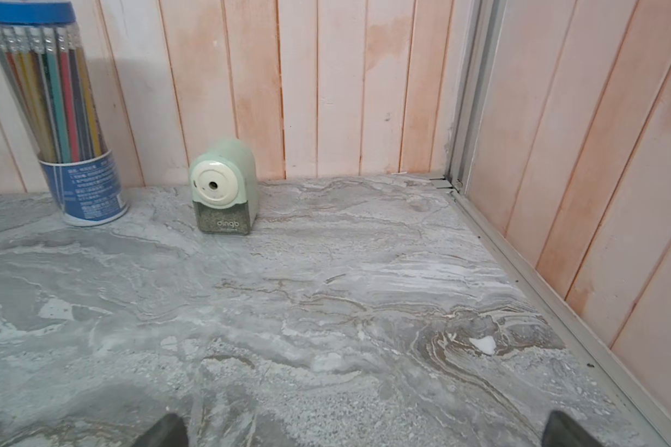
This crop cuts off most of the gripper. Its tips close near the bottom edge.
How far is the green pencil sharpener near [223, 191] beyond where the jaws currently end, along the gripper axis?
287 millimeters
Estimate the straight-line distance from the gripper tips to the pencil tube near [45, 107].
421 millimeters
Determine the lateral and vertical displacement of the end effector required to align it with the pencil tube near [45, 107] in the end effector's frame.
left: 306 millimeters, up: 28 millimeters
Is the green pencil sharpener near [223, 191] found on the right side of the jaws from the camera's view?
no
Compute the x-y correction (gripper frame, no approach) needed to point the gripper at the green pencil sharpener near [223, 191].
left: 151 millimeters, down: 50 millimeters
